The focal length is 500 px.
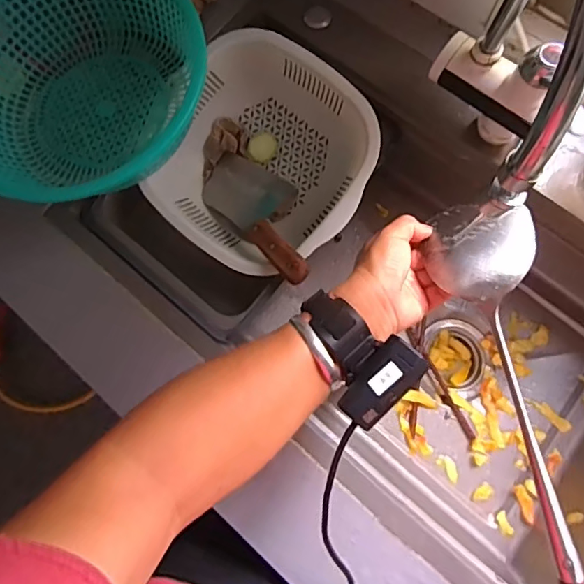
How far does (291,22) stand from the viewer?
611mm

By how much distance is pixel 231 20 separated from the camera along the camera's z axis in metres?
0.599

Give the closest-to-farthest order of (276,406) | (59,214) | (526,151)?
(526,151) < (276,406) < (59,214)

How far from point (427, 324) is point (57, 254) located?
0.500 metres

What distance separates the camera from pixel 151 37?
0.572 metres

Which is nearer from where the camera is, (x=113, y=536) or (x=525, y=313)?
(x=113, y=536)

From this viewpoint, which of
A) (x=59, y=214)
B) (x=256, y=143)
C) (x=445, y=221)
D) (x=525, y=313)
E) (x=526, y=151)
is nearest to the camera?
(x=526, y=151)

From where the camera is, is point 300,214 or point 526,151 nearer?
point 526,151

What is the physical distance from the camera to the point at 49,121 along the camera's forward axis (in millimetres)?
576

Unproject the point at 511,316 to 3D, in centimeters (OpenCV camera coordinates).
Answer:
(31.4, 2.5, 73.5)

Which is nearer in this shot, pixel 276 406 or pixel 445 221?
pixel 276 406

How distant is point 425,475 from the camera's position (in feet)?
2.338

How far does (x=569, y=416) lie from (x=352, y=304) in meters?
0.458

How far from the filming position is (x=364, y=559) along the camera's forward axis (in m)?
0.531

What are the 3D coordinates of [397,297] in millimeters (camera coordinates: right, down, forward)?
(90, 0, 435)

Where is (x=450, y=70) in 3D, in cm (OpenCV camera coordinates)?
(16.8, -23.5, 48.7)

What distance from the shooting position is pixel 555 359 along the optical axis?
730mm

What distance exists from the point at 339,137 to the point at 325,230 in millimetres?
149

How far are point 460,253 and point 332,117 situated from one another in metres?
0.288

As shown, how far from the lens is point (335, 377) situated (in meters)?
0.413

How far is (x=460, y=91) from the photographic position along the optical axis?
0.497 meters

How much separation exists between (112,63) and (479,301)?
0.502 metres
